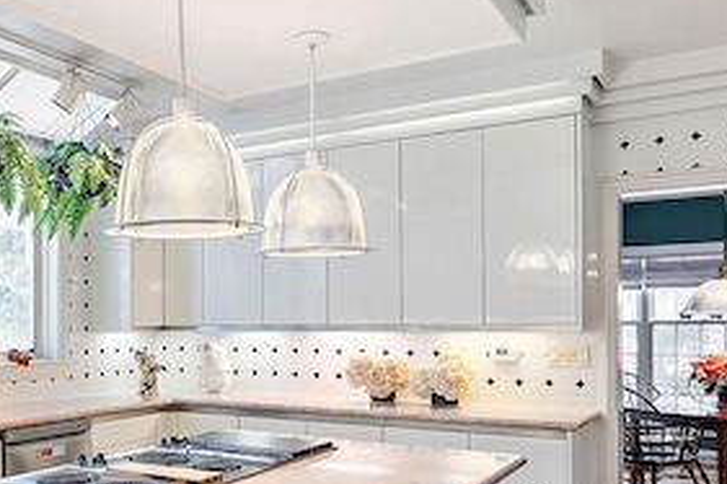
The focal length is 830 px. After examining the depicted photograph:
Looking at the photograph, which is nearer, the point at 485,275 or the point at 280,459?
the point at 280,459

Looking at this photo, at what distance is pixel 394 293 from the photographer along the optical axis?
458 centimetres

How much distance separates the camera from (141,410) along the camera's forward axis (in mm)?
4418

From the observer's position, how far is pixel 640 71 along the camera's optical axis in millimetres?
4416

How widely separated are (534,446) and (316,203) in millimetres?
1865

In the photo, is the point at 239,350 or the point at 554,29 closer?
the point at 554,29

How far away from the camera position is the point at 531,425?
12.7ft

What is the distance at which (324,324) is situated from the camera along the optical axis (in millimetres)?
4729

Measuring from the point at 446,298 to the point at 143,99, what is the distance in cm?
199

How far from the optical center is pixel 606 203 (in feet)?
15.0

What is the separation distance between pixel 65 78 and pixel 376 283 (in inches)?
77.2

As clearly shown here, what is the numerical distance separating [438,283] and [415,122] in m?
0.86

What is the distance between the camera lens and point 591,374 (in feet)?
14.5

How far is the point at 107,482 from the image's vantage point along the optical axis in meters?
2.19

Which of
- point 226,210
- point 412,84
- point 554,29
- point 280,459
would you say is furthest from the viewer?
point 412,84

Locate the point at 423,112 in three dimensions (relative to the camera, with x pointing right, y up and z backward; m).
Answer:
(0.28, 0.67, -4.58)

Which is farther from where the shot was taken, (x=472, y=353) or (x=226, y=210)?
(x=472, y=353)

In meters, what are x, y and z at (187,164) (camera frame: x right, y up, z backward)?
(-0.44, 0.19, -2.03)

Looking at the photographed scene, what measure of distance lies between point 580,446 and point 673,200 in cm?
489

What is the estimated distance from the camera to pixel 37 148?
188 inches

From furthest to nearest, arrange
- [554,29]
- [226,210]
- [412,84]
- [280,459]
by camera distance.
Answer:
[412,84]
[554,29]
[280,459]
[226,210]

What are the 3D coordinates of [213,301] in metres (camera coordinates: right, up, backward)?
(-0.93, -0.37, -5.03)

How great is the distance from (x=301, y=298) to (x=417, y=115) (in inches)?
46.6
